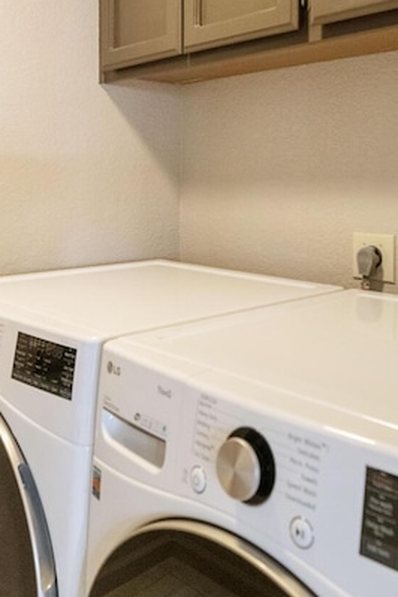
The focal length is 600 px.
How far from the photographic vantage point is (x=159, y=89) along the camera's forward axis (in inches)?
73.5

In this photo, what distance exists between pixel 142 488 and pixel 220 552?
0.14 m

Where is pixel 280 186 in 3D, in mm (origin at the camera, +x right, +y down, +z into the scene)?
(227, -318, 1624)

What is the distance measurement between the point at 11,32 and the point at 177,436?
126 centimetres

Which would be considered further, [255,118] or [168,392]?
[255,118]

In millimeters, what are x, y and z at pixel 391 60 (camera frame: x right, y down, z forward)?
(449, -556, 1300)

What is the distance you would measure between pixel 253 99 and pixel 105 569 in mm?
1231

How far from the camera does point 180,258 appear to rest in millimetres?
2017

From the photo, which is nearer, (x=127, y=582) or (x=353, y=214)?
(x=127, y=582)

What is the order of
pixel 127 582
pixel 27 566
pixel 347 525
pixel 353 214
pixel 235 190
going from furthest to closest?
pixel 235 190
pixel 353 214
pixel 27 566
pixel 127 582
pixel 347 525

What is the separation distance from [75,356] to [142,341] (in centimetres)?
11

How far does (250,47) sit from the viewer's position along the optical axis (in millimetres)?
1260

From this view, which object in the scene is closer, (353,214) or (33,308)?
(33,308)

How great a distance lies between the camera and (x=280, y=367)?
786 mm

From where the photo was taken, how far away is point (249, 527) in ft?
2.19

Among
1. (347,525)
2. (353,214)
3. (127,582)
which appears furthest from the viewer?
(353,214)

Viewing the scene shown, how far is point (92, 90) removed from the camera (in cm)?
172

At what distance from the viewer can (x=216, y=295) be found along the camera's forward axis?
132 centimetres

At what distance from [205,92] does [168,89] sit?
0.15 metres

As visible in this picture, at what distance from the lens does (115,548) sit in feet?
2.87

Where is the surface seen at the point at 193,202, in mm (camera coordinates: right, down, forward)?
(-13, -323, 1940)

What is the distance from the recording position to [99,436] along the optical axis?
0.90 metres

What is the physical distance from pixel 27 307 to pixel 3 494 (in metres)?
0.32
